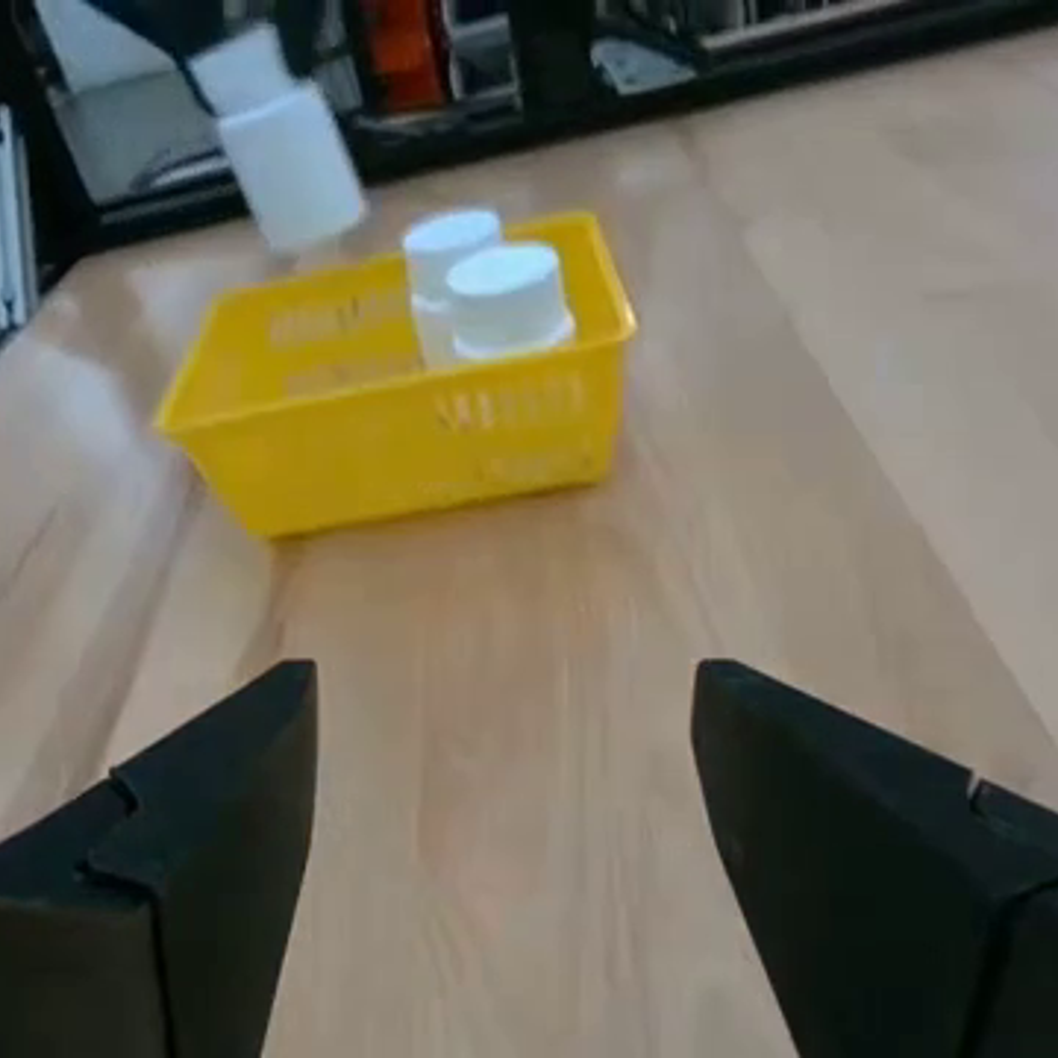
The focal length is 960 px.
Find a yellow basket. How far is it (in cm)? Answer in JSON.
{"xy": [330, 436], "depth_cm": 30.4}
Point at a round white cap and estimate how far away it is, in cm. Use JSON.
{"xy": [448, 236], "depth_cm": 33.2}
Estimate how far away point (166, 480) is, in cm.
39.7
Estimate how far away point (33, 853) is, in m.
0.063
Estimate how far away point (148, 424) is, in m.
0.447
